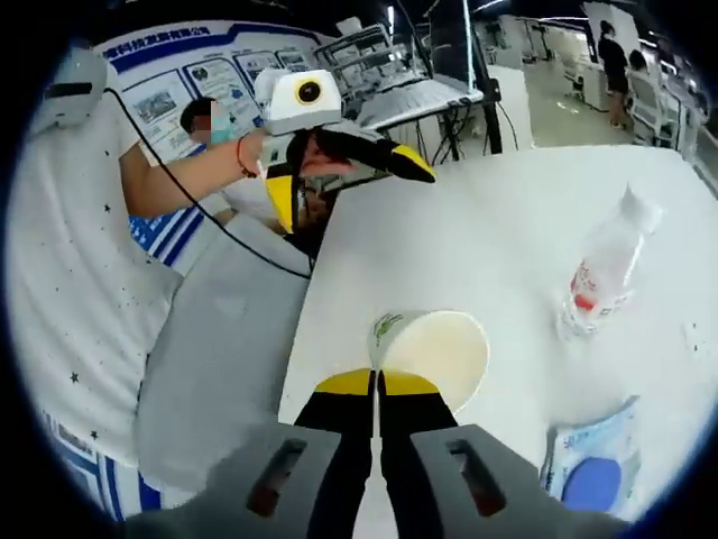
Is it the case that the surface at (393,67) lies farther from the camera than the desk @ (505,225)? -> Yes.
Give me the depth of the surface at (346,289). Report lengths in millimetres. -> 349 mm.
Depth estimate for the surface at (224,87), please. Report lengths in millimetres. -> 1309 mm.
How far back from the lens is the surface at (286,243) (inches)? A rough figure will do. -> 16 in.
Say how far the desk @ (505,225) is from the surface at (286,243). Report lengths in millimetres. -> 366 mm.
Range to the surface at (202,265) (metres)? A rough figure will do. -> 0.29 m.
